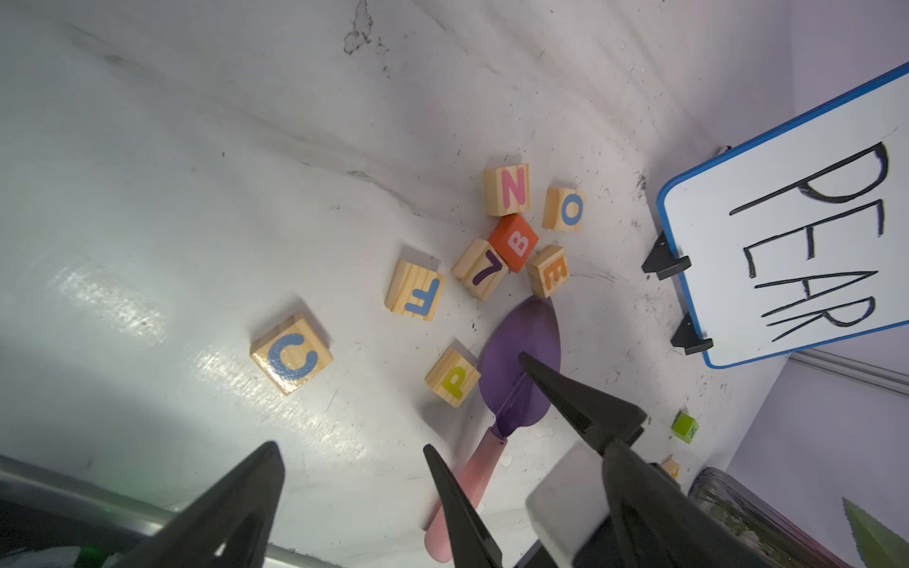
Q1. Does the hand's line of travel pass the smooth purple trowel blade at (528, 330) at a distance of 5cm or less?
(A) No
(B) Yes
A1. (A)

Q2. how far forward must the claw go to be level with the block at (289, 351)
(A) 12.7cm
(B) 7.1cm
A2. (B)

Q3. Tell me the along-axis distance from the gripper's tips to the smooth purple trowel blade at (528, 330).
(A) 27.2cm
(B) 4.4cm
(C) 8.1cm
(D) 14.8cm
A3. (D)

